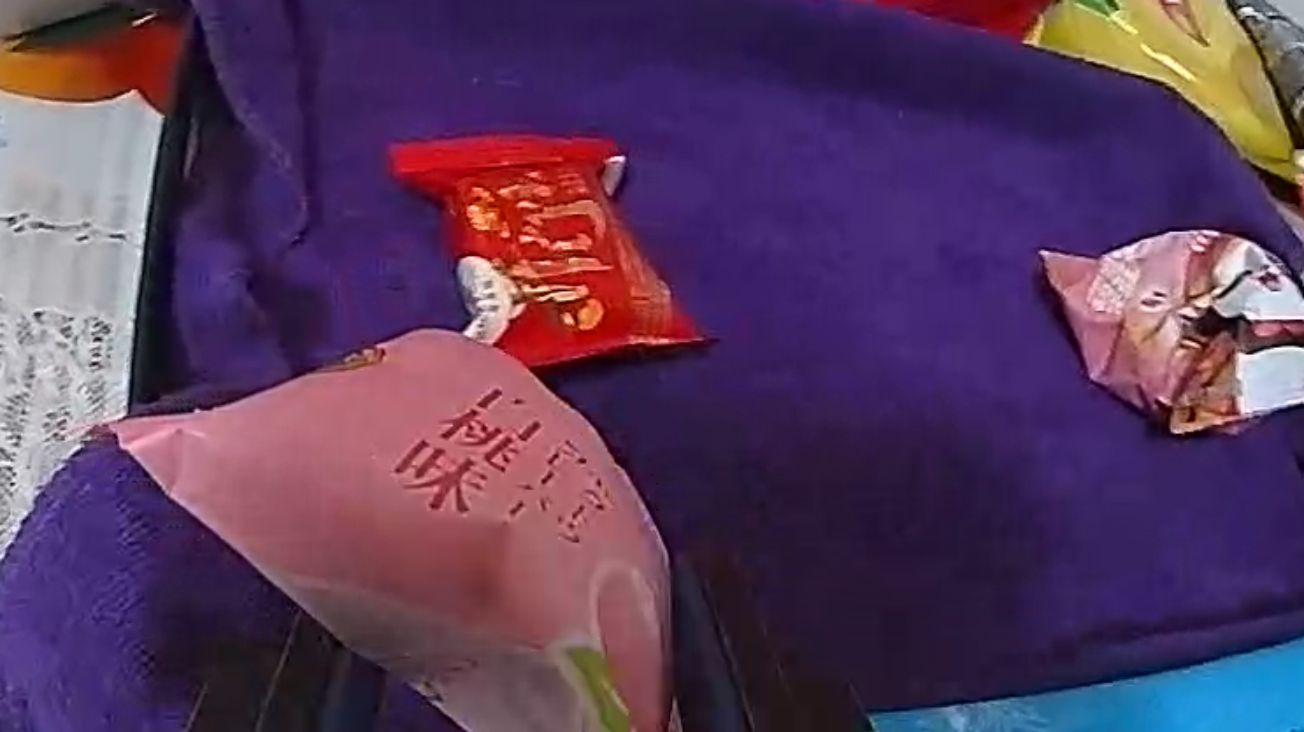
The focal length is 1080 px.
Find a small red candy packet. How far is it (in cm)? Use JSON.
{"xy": [555, 251], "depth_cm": 22.1}
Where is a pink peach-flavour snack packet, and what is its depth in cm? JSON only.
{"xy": [441, 538], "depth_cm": 8.9}
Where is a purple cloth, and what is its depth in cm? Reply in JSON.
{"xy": [897, 204], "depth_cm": 29.7}
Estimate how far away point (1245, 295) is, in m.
0.229
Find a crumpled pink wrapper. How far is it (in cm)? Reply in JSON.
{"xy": [1196, 327], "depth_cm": 24.2}
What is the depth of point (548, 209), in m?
0.227
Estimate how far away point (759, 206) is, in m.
0.280
